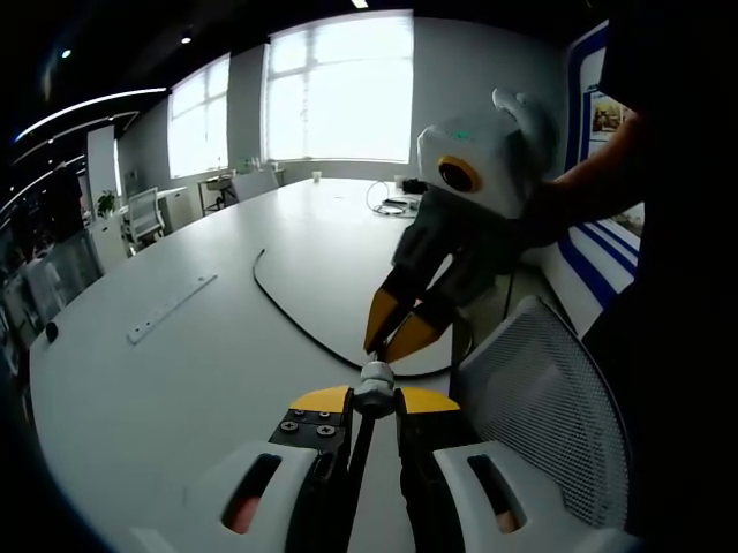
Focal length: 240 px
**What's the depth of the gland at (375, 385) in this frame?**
112 mm.

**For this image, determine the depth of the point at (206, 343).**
346 mm.

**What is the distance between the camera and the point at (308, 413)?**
84 mm.

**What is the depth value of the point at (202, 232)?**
833 mm.

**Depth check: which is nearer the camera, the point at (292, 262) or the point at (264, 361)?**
The point at (264, 361).

